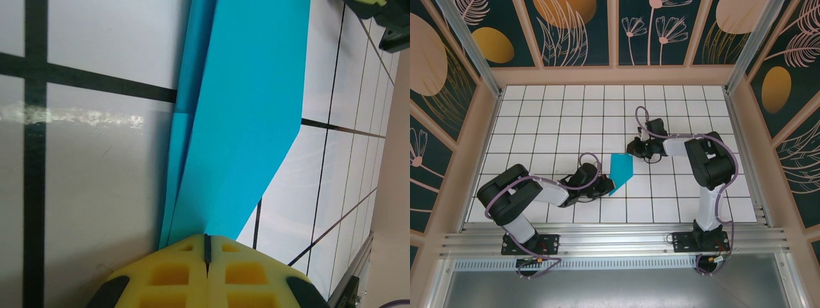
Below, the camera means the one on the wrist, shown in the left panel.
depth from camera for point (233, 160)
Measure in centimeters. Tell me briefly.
The distance from the camera to point (233, 160) is 10.0 cm.
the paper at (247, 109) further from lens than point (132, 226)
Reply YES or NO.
YES
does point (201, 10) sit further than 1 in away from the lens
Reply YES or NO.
YES
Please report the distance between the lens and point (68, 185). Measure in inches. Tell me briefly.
Relative to the camera, point (68, 185) sits at a depth of 2.3 in.
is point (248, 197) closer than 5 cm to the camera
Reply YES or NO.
NO
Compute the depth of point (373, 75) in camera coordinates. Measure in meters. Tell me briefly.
Point (373, 75) has a depth from the camera of 0.316 m.
